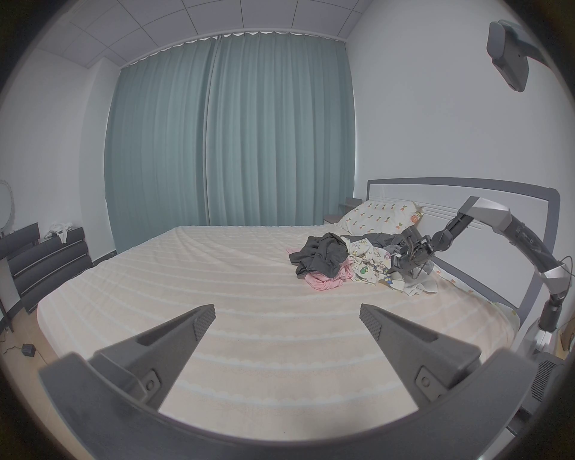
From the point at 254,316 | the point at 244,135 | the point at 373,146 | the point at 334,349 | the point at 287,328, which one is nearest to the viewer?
the point at 334,349

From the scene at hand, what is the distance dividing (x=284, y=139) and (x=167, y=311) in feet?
5.543

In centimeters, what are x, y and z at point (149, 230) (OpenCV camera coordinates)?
(-174.4, 1.3, 157.5)

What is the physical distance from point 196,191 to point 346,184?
5.628 ft

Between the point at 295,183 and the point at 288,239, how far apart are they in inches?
31.02

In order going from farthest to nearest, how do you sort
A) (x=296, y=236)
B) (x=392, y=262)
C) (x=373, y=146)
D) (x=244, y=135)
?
(x=244, y=135) → (x=373, y=146) → (x=296, y=236) → (x=392, y=262)

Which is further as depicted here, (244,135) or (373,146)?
(244,135)

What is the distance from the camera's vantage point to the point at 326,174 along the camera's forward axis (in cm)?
171.8

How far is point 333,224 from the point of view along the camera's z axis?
143.1 cm

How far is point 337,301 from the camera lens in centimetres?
46.0

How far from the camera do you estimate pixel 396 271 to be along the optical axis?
0.524m

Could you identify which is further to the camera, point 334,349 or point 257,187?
point 257,187

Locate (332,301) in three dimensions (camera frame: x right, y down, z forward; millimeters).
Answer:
(146, 230, 462)

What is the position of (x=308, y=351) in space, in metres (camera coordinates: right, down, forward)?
(0.049, 0.276, 0.294)

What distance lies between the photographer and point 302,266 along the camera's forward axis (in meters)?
0.600

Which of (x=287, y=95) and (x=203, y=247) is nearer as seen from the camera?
(x=203, y=247)

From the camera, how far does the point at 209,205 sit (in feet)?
5.137

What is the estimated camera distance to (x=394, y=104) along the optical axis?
2.838ft

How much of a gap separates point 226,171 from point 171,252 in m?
1.033

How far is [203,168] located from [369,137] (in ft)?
5.751

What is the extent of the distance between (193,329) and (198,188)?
1.782 meters

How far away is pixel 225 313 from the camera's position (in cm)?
40.2

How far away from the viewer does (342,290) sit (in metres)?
0.510
